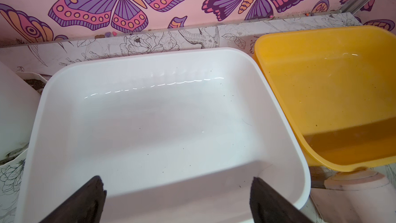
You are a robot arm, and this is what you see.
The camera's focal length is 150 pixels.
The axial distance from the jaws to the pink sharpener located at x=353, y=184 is 60 mm.
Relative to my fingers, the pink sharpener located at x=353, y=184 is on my right.
